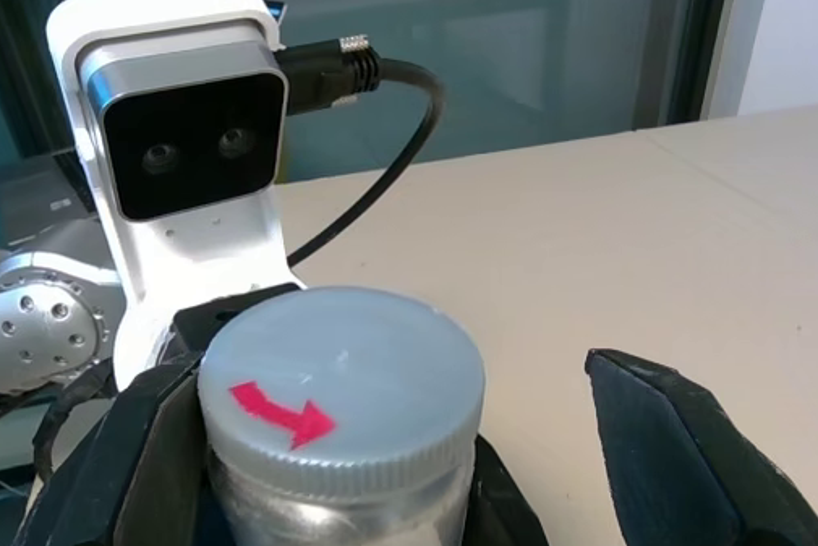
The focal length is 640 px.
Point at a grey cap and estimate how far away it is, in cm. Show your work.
Pixel: (340, 394)
Opposite edges: (200, 393), (483, 393)
Size in pixels = 483 - 200 = 283 px
True size: about 5.1 cm
Distance = focal length * true size / size in pixels = 640 * 5.1 / 283 = 11.5 cm
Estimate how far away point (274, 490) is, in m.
0.109
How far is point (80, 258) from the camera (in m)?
0.241
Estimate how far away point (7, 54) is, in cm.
115.9
